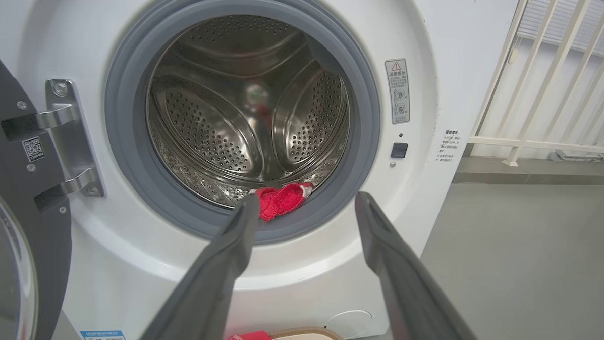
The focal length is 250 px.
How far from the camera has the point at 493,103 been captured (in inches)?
53.81

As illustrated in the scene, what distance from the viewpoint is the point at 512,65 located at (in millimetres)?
1287

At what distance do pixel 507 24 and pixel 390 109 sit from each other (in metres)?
0.162

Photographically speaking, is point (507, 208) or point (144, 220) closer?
point (144, 220)

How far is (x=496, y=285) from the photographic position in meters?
0.734

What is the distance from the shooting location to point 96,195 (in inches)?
12.11

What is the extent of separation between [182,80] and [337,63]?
1.500 ft

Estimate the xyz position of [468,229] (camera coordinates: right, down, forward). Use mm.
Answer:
(707, 251, 1003)

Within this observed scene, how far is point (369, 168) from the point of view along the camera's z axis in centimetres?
35.5

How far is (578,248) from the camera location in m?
0.917

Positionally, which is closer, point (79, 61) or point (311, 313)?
point (79, 61)

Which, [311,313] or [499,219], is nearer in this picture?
[311,313]

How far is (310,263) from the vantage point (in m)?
0.419

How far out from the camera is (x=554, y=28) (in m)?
1.176

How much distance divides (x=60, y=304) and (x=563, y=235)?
1.604 metres

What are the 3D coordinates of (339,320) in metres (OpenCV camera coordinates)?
(0.077, 0.304, 0.481)

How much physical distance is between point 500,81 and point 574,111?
1.904 ft

